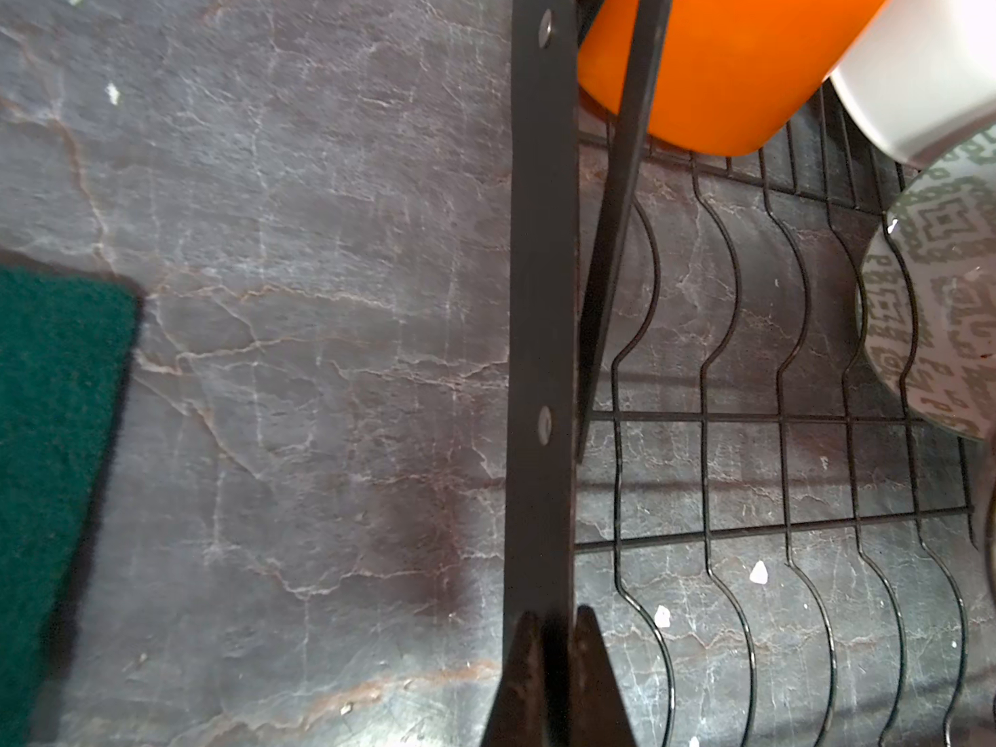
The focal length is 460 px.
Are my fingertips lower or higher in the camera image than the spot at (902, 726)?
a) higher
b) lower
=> a
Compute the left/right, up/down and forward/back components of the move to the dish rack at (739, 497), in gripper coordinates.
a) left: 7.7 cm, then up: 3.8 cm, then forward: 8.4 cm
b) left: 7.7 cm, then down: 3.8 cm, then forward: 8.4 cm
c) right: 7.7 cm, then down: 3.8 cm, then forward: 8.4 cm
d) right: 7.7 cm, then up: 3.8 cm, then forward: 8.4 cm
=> c
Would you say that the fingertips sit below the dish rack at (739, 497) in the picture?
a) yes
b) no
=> a
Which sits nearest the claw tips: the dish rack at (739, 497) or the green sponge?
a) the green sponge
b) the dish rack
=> b
